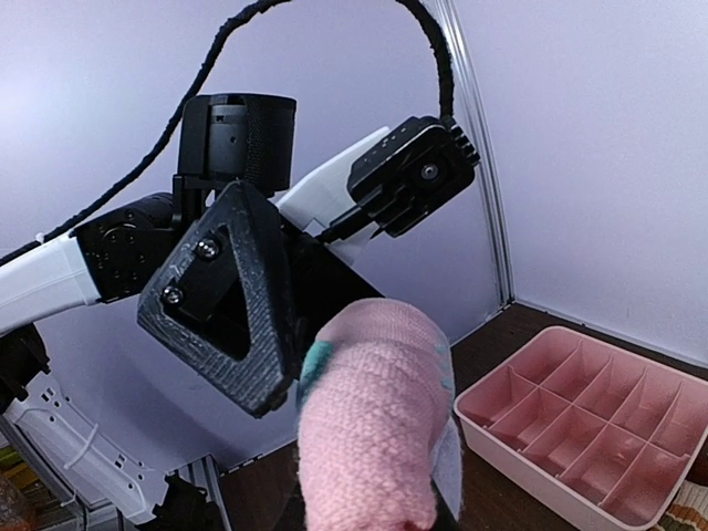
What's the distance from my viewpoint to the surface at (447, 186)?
about 6.1 in

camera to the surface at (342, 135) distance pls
about 23.5 in

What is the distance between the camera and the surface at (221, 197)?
about 4.8 in

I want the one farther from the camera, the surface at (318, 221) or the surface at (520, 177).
the surface at (520, 177)

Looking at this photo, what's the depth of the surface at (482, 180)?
about 29.8 in

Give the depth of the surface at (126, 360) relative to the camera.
about 19.7 in

